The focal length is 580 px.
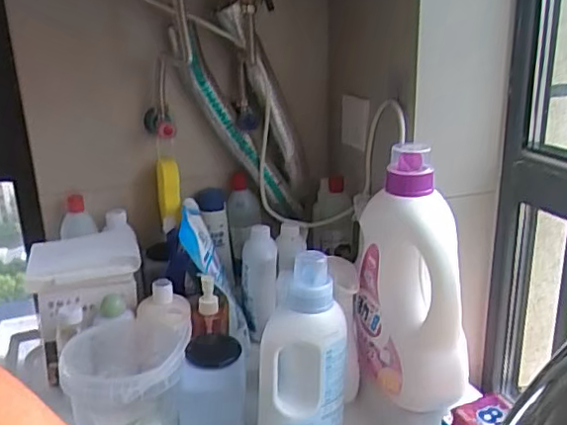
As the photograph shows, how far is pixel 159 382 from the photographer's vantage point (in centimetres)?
67.7

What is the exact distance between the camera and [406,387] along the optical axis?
712 millimetres

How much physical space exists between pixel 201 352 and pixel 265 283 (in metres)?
0.180

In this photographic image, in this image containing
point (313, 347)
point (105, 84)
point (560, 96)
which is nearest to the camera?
point (313, 347)

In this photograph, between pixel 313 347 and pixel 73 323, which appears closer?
pixel 313 347

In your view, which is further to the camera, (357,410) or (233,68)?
(233,68)

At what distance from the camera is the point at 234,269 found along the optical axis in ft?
3.632

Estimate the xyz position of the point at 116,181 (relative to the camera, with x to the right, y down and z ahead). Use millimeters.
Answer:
(-298, -56, 1032)

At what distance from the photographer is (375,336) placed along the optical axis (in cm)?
77.1

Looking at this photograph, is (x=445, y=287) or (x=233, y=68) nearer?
(x=445, y=287)

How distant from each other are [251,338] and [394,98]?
0.449 m

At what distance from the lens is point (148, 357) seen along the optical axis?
70.2 cm

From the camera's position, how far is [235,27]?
35.71 inches

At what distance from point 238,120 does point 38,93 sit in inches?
13.11

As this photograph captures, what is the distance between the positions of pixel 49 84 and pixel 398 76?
562 millimetres

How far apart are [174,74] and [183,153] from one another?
0.154 metres

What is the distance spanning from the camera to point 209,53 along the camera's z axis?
97.2 cm

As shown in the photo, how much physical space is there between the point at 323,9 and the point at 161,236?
0.479 m

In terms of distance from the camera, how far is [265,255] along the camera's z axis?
3.089 feet

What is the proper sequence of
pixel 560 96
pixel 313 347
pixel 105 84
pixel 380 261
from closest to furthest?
1. pixel 313 347
2. pixel 380 261
3. pixel 560 96
4. pixel 105 84

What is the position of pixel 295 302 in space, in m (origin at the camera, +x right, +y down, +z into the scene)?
(0.014, 0.105, 0.672)

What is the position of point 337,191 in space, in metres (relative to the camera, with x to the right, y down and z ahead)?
(0.097, -0.038, 1.035)

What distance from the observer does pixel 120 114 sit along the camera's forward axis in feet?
3.250
